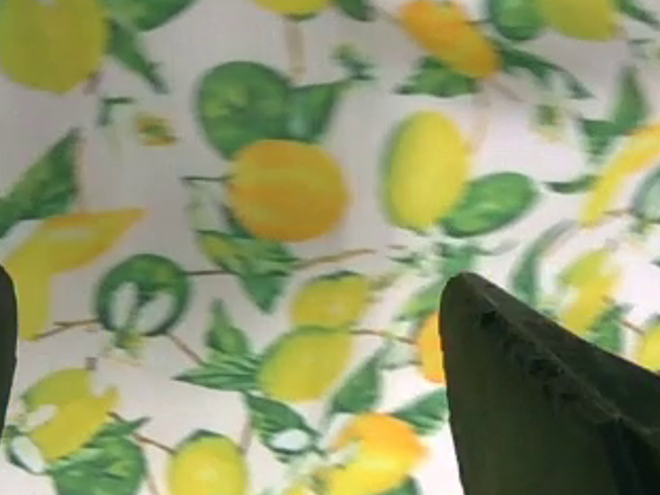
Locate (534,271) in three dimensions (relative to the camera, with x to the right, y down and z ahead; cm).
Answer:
(4.6, 0.5, 21.7)

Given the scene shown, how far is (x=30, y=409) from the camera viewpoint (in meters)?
0.180

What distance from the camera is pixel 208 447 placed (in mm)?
198

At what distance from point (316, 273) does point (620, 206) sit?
7.8cm

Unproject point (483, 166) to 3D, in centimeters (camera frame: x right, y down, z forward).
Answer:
(3.0, -1.6, 18.5)

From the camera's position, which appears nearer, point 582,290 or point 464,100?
point 464,100

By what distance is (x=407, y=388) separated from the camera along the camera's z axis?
212 mm

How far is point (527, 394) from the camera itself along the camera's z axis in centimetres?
10.6

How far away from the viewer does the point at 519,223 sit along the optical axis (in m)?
0.200

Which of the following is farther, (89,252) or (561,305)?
(561,305)

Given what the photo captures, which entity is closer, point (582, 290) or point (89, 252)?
point (89, 252)

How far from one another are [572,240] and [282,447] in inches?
3.19

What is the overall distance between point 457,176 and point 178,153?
0.056m

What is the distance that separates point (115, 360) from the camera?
0.585 ft

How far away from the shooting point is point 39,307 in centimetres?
16.6

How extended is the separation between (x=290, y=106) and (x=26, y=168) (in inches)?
1.94

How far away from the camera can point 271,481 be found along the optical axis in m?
0.208

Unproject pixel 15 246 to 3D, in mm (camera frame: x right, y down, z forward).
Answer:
(-57, 0, 161)

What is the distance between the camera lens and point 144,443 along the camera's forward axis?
19.3cm

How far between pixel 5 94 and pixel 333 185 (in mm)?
63
